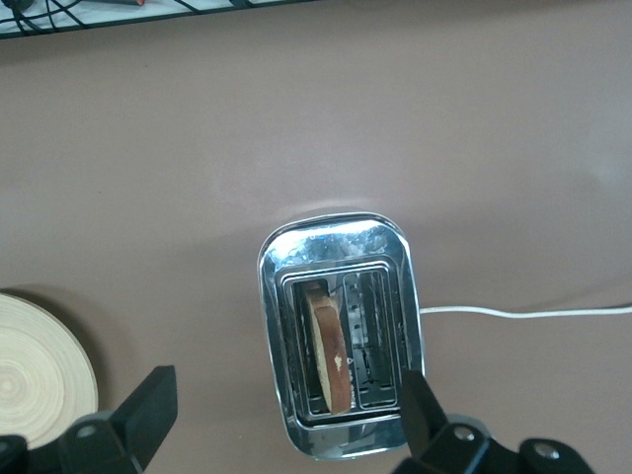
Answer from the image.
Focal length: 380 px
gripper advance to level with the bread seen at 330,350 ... 15.6 centimeters
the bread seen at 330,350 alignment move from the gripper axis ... right: 2.2 centimeters, down: 5.3 centimeters
